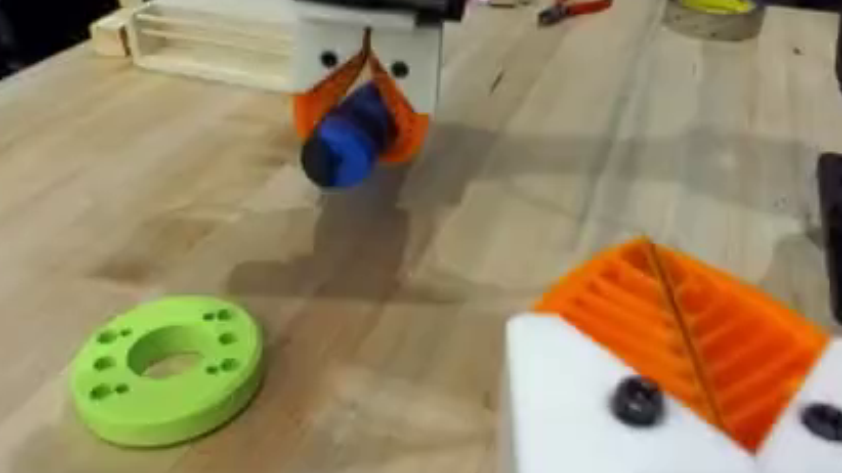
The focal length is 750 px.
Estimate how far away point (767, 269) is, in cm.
46.5
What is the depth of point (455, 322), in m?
0.417
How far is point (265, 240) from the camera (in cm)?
47.8
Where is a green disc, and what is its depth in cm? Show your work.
Location: (142, 408)
Endpoints: (70, 371), (261, 371)
Size in pixels = 261 - 70 = 191 px
Real size ≈ 8.8 cm
Depth = focal length × real size / size in pixels = 750 × 8.8 / 191 = 34.6 cm
